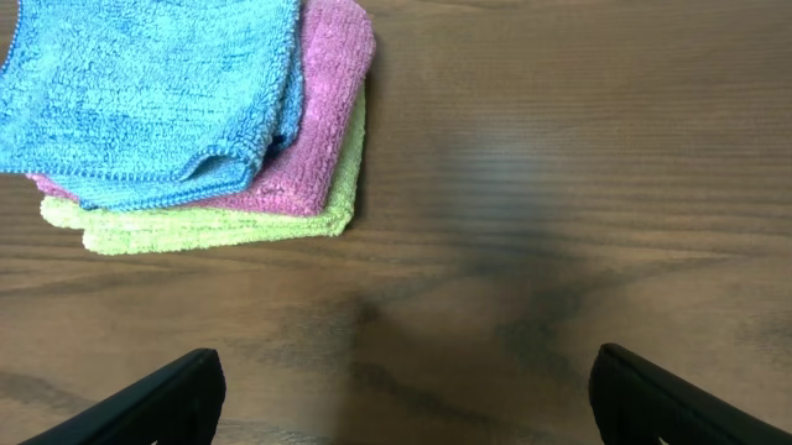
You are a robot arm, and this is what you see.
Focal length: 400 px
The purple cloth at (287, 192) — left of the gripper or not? yes
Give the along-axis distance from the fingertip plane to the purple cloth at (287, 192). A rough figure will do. 9 cm
